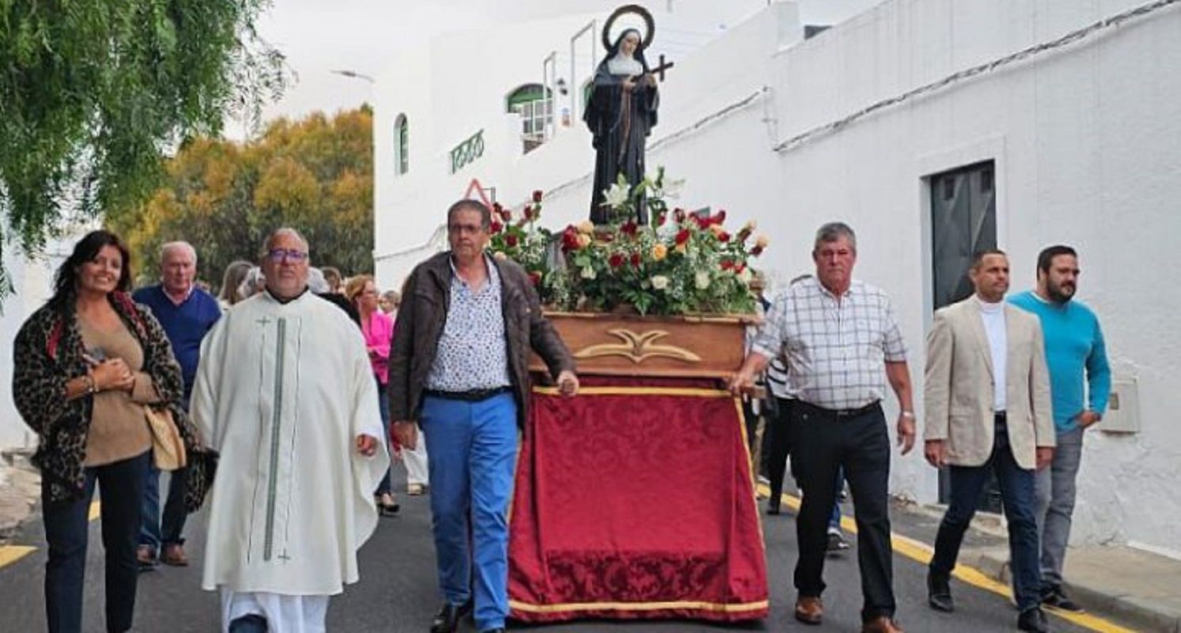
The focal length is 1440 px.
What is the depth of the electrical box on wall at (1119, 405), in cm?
878.9
